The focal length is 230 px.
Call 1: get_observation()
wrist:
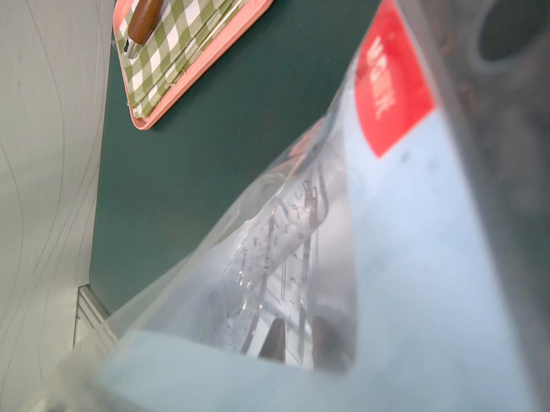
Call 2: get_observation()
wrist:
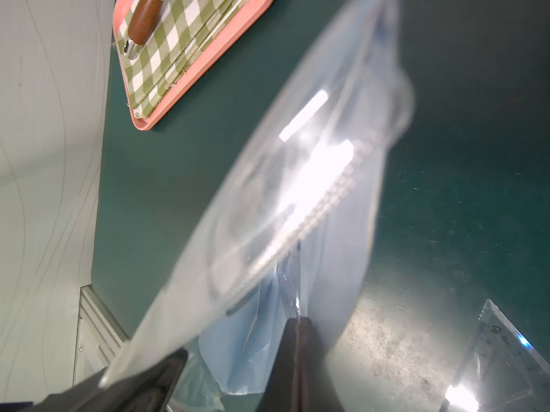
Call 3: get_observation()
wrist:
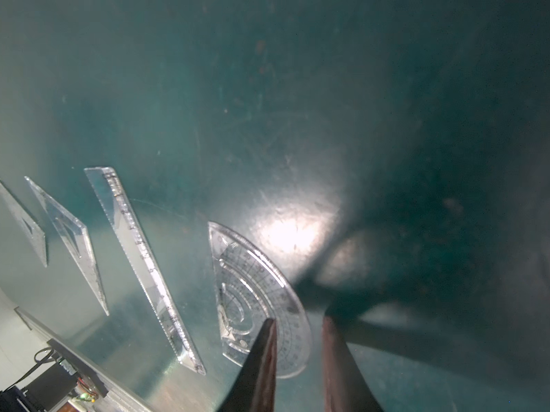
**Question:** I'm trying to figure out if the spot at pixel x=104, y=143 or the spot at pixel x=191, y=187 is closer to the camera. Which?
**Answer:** spot at pixel x=191, y=187

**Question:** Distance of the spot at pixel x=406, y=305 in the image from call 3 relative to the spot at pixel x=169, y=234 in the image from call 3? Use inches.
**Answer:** 4.5

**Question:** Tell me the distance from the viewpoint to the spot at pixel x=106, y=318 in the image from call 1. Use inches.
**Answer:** 19.8

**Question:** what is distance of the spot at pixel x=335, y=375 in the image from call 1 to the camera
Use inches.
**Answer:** 2.6

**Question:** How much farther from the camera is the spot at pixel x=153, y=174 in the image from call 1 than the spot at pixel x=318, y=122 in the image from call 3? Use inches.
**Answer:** 12.8

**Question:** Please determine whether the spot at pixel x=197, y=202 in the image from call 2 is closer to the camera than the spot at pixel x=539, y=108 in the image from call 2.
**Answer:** nope

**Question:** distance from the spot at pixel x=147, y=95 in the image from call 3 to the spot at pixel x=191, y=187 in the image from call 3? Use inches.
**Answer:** 1.5

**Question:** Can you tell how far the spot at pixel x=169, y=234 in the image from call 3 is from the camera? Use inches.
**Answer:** 5.1

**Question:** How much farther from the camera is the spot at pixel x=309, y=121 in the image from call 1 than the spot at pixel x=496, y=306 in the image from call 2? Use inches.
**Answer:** 3.0

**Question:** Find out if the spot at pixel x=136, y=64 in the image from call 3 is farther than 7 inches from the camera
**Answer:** nope

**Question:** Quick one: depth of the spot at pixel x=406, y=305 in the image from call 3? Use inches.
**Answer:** 2.9

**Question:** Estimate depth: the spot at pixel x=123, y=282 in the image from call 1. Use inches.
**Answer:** 18.0

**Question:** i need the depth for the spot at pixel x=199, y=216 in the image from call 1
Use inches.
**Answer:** 12.8

